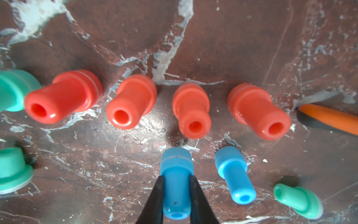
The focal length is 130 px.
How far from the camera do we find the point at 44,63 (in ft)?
0.300

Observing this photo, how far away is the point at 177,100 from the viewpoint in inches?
3.34

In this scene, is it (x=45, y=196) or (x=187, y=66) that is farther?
(x=45, y=196)

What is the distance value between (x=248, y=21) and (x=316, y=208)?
0.176 meters

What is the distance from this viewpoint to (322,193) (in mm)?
151

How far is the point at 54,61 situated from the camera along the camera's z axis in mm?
91

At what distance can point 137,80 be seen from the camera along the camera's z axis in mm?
81

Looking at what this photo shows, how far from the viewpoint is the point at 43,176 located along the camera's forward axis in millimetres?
143

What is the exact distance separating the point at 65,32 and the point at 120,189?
153 mm

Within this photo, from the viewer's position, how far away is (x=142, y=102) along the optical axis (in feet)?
0.239

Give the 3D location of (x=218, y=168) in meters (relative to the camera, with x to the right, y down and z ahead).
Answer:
(0.039, 0.050, 0.116)

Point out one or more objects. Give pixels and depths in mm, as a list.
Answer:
- upright blue stamp [176, 164]: 92 mm

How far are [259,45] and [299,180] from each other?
0.504 ft

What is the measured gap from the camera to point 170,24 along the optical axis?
81 mm

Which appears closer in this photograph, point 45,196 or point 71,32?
point 71,32

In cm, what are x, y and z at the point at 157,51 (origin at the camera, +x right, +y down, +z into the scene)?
(-1.3, -3.8, 8.8)

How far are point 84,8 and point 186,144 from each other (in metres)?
0.120

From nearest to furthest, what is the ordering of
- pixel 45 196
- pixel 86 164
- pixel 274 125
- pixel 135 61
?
pixel 274 125
pixel 135 61
pixel 86 164
pixel 45 196
